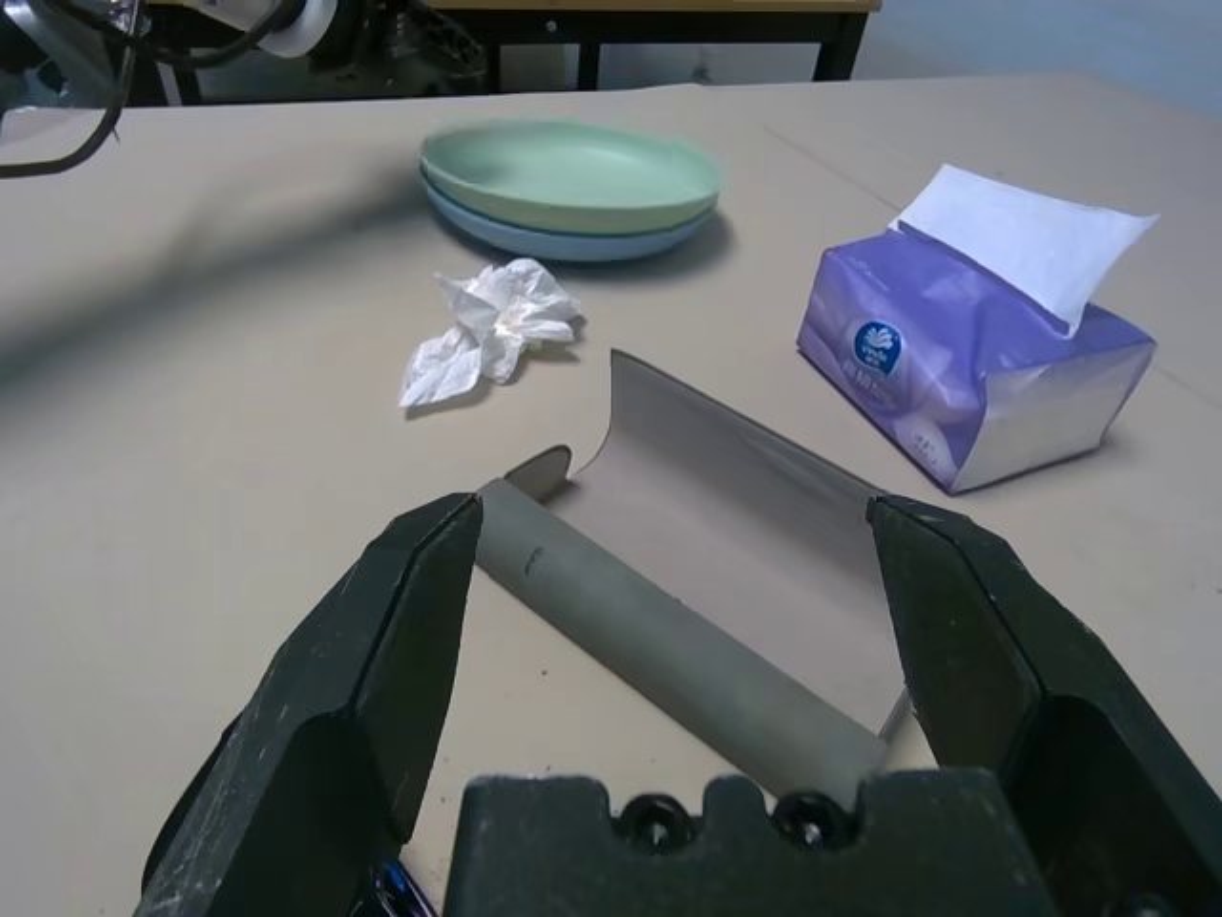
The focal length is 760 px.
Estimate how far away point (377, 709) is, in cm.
8.1
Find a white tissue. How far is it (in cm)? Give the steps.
Position in the image: (516, 306)
Endpoints: (426, 341), (578, 310)
Size in the image = sqrt((578 - 426)^2 + (341 - 310)^2) = 155 px
Physical size: about 7.4 cm
Distance = focal length * physical size / size in the image = 760 * 7.4 / 155 = 36.3 cm
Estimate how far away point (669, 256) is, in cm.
46.2
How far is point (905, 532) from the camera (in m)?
0.110
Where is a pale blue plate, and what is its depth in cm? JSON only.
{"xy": [554, 247], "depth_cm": 41.7}
